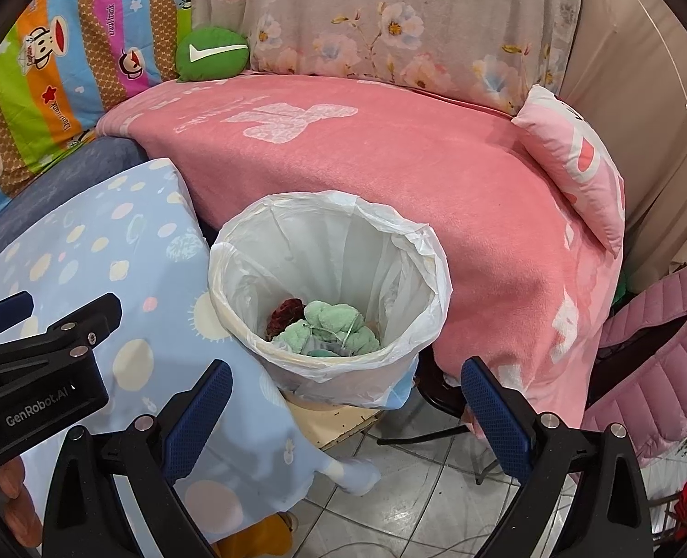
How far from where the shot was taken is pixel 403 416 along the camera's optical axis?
0.87 meters

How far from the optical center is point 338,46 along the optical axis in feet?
2.56

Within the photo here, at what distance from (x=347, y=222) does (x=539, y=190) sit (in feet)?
1.21

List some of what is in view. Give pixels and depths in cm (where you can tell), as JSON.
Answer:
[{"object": "blanket-draped couch", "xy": [392, 159], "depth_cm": 41.0}, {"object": "bin", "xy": [330, 297]}, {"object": "small pillow", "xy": [575, 159], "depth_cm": 38.8}, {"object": "table", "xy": [94, 274]}]

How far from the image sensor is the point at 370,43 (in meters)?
0.72

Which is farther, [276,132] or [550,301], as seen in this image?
[276,132]

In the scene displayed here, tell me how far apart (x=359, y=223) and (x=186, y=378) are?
27.5cm

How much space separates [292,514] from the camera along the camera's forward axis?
2.038 feet

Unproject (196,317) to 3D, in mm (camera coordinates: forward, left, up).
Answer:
(251, 144, -37)

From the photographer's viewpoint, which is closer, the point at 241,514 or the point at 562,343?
the point at 241,514

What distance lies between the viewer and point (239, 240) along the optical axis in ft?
1.05

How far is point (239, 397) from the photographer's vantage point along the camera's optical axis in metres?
0.21

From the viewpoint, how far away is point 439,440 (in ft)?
2.69

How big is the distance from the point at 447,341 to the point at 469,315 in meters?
0.06

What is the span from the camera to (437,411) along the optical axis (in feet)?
2.87

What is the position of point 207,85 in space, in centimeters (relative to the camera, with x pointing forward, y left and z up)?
(80.0, 51.7, 73.5)

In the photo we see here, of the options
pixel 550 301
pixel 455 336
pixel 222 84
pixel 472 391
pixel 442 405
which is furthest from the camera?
pixel 222 84

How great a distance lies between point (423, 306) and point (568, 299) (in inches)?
8.68
